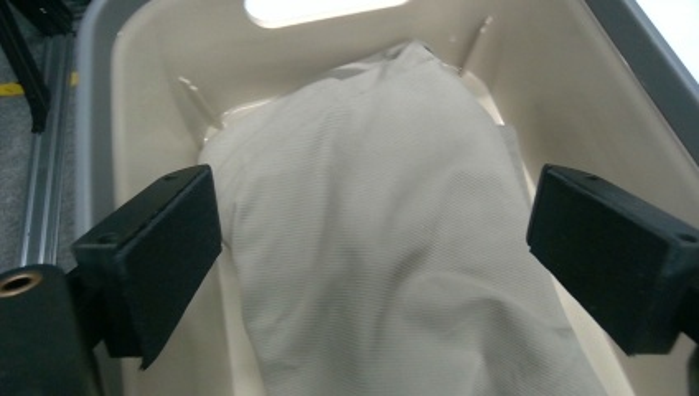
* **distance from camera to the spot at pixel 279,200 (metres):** 0.209
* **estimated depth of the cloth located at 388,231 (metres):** 0.202
